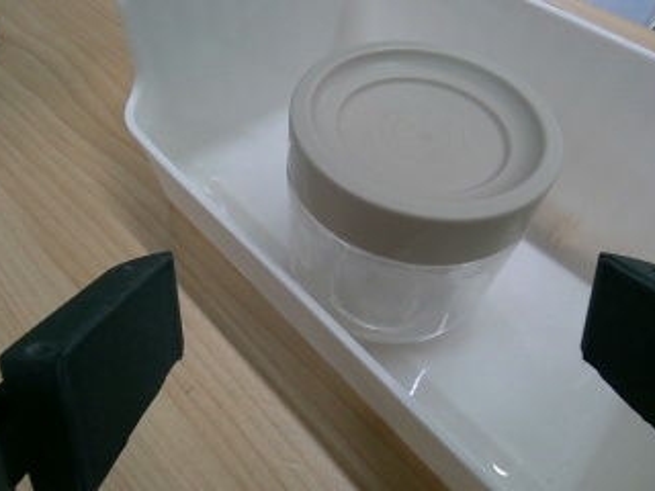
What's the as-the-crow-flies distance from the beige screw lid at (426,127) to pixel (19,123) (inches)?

Somewhere around 9.3 in.

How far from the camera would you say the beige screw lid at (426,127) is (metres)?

Roughly 0.134 m.

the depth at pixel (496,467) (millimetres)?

It's roughly 156 mm from the lens.

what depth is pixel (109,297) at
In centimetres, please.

7.2 cm or so.

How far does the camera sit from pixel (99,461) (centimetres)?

I'd say 6.6 cm.

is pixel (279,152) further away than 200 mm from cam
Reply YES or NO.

YES

